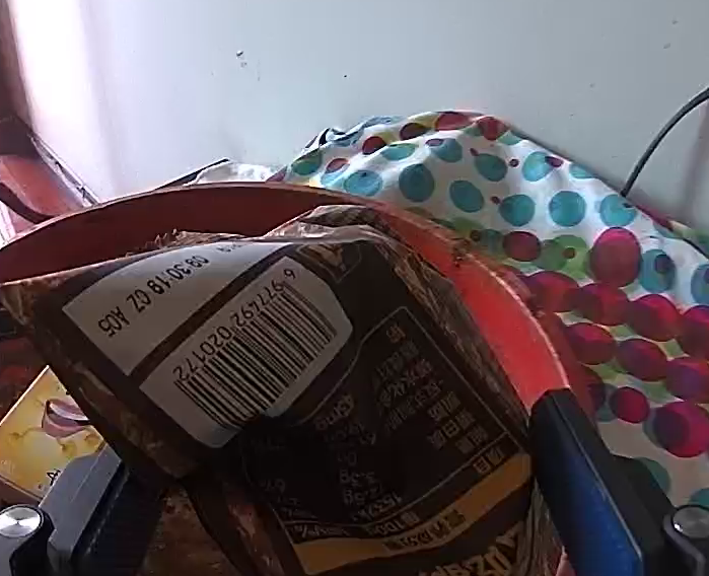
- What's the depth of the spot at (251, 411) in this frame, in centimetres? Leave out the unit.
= 9.2
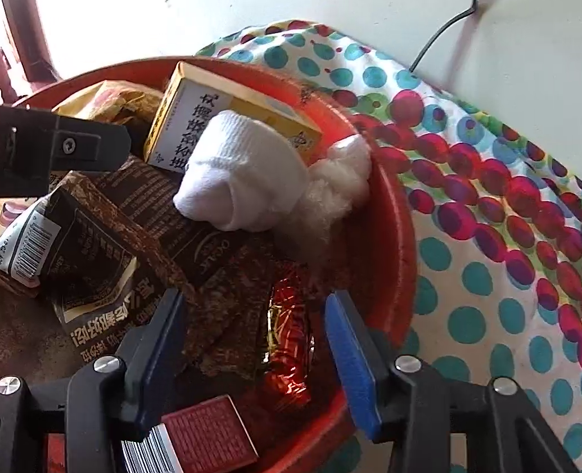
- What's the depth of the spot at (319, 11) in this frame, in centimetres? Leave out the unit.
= 33.8
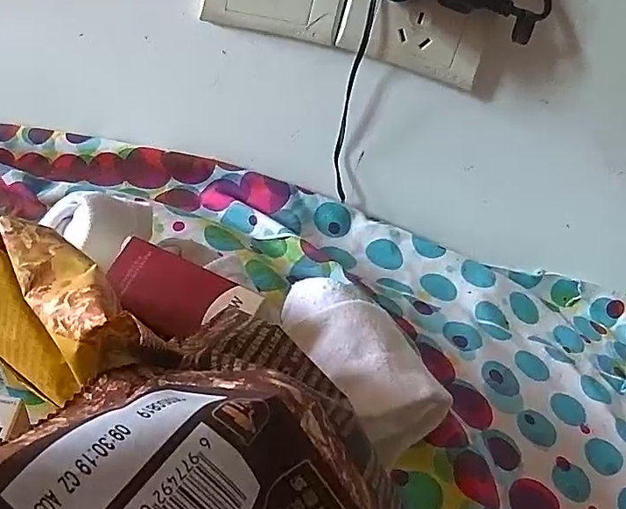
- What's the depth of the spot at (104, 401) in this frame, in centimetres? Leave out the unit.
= 10.0
